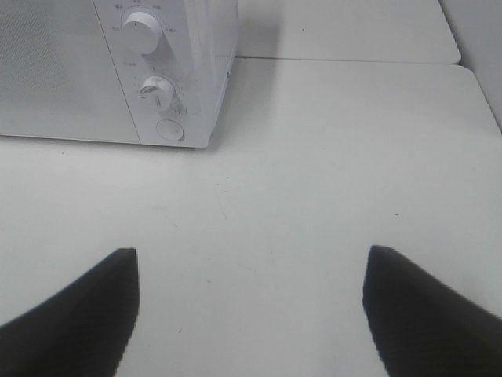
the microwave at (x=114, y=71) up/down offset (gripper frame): Up: 0.8in
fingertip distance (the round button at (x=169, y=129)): 15.9in
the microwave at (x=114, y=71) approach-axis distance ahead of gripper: 14.0in
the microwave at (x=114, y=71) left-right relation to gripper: Left
